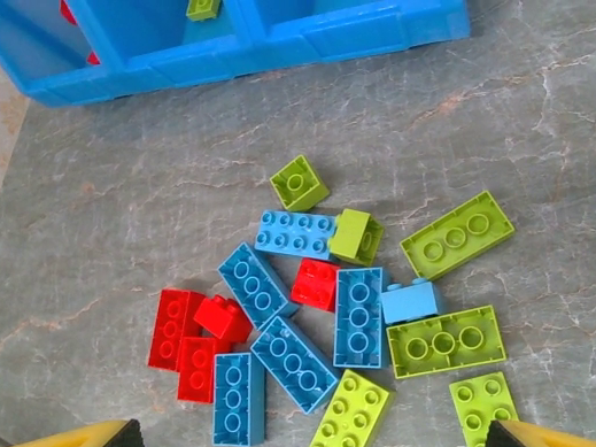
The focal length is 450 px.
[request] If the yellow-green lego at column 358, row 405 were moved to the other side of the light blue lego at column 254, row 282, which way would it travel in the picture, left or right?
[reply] left
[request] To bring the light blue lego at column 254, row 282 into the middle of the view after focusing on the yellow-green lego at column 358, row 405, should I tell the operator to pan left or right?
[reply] left
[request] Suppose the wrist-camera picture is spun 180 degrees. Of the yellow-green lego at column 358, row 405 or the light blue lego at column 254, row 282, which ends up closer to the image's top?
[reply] the yellow-green lego
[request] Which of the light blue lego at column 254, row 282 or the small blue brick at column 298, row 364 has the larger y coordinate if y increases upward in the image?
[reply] the light blue lego
